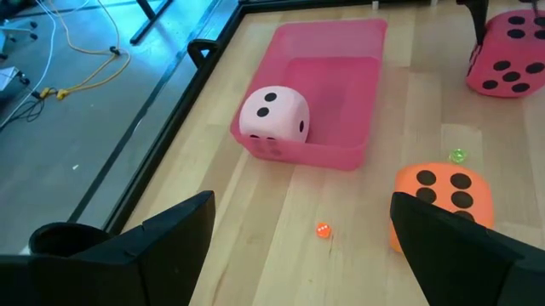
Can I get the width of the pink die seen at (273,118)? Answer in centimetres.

9.4

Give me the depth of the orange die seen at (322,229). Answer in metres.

0.337

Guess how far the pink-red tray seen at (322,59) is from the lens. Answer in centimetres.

50.4

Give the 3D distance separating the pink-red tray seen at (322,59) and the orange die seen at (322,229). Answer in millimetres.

316

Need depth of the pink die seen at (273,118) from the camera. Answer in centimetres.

34.9

